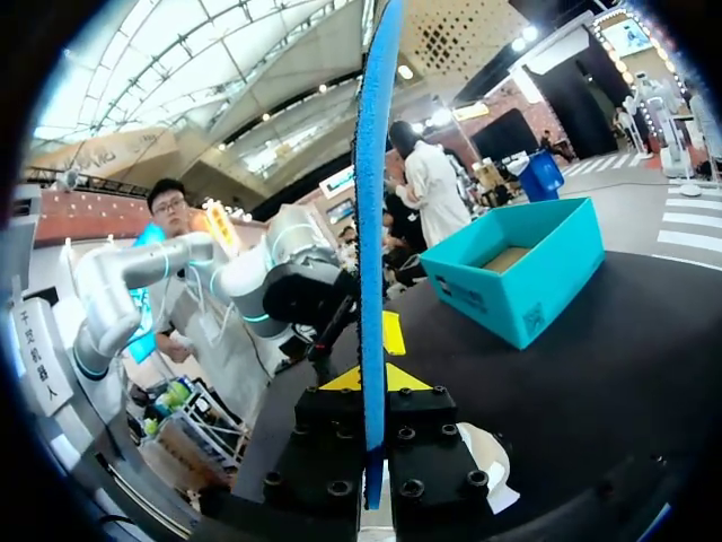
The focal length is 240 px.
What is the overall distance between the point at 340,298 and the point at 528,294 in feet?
0.874

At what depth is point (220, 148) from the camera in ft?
13.998

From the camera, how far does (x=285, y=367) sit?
2.647ft

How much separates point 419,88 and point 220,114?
5.080 m

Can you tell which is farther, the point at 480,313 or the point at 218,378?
the point at 218,378

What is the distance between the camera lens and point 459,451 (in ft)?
0.186

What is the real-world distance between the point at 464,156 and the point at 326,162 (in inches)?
159.16

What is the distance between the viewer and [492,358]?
1.138 feet

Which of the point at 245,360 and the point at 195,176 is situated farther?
the point at 195,176

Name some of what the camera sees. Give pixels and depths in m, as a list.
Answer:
- insole [372,202]: 0.061 m

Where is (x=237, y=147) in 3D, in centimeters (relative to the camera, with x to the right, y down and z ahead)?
(-356.8, -333.9, 464.0)

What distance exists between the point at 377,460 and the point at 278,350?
0.960 m

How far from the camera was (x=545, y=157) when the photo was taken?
2095 millimetres

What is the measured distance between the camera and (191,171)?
3.952m

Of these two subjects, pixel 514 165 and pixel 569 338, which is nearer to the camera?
pixel 569 338

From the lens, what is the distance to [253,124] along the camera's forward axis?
433.5 cm

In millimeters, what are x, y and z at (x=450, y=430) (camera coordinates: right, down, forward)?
(25, 52, 66)

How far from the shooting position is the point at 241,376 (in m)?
0.762
